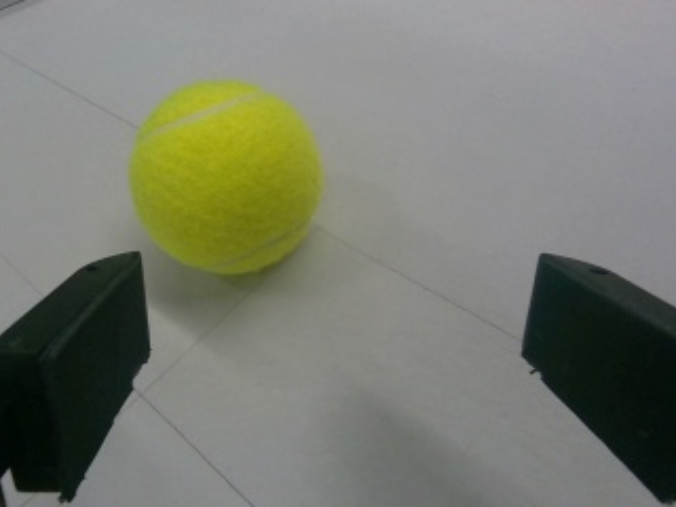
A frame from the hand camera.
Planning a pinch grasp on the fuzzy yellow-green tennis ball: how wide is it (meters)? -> Probably around 0.061 m.
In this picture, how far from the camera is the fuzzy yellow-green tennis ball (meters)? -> Its depth is about 0.133 m.
